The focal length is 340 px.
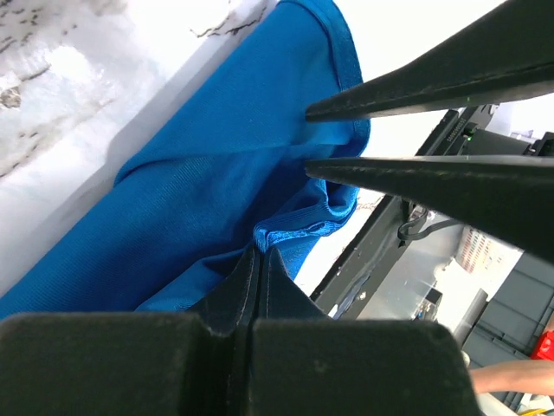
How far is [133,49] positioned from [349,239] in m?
0.207

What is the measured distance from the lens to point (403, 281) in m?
0.488

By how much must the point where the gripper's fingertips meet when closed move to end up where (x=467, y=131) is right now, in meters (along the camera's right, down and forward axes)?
(0.198, -0.101, 0.192)

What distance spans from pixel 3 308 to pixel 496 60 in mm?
127

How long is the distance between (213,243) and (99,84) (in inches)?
2.75

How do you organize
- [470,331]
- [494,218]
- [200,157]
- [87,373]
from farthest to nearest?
[470,331] → [200,157] → [494,218] → [87,373]

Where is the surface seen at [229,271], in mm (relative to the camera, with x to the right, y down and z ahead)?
(-20, 25, 140)

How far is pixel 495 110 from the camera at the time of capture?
443 mm

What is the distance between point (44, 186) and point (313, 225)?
0.093 m

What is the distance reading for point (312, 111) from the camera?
0.341ft

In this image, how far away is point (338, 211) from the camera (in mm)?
147

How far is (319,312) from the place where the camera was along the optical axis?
7.8cm

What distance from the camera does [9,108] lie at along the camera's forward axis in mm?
74

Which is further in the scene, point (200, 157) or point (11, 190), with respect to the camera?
point (200, 157)

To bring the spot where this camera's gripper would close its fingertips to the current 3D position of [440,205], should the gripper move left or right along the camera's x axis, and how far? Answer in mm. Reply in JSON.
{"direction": "right", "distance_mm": 42}

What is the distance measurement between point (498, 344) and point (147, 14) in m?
2.411

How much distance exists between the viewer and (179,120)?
0.331ft

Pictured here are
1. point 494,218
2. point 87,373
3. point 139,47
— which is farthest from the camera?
point 139,47

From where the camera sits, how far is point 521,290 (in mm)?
1933

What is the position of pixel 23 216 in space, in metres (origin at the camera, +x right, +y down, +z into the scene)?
(-0.065, 0.001, 0.086)

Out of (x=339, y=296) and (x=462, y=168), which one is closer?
(x=462, y=168)

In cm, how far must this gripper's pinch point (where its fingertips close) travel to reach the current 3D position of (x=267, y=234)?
1.6

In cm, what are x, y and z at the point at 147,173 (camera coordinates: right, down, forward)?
(-3.9, -1.1, 10.1)

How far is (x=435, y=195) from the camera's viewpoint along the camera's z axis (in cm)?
7.6

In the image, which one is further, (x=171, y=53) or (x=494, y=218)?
(x=171, y=53)

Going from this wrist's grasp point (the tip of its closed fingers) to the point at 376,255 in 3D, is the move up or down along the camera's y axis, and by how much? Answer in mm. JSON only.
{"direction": "down", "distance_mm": 24}

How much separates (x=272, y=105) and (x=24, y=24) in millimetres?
70
